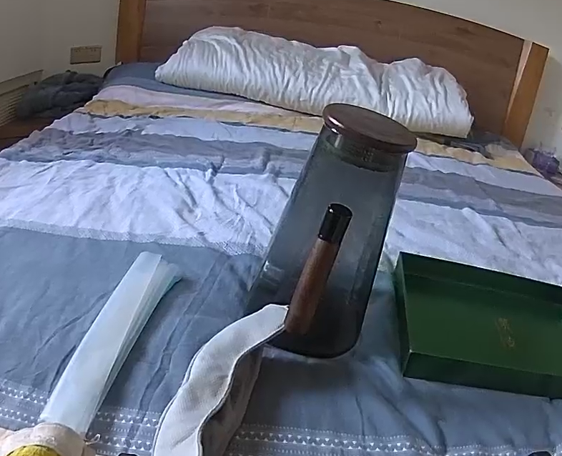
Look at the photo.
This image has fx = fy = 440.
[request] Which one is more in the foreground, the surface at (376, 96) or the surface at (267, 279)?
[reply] surface at (267, 279)
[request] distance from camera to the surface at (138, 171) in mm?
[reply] 878
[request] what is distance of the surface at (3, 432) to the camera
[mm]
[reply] 311
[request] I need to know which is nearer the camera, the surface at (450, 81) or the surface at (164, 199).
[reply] surface at (164, 199)
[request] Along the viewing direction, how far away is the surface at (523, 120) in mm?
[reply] 1681
